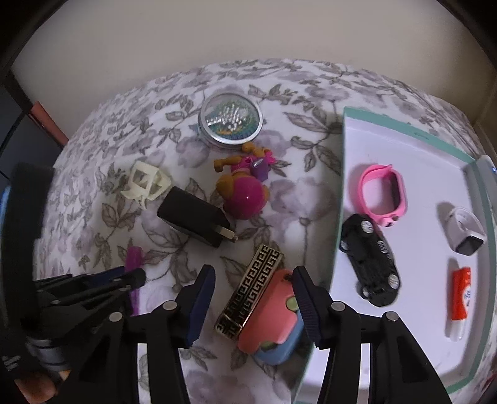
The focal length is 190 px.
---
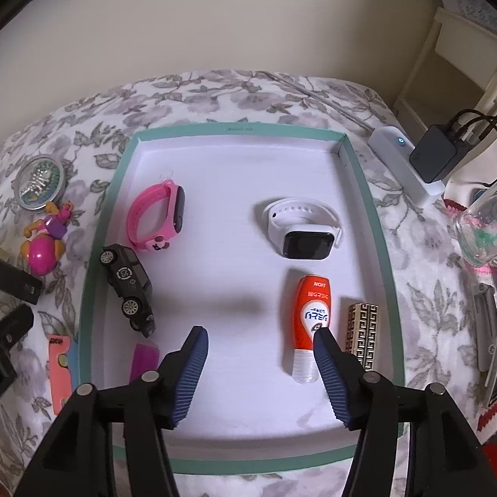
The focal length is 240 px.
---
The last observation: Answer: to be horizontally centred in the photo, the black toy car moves right.
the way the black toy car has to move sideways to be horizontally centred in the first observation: left.
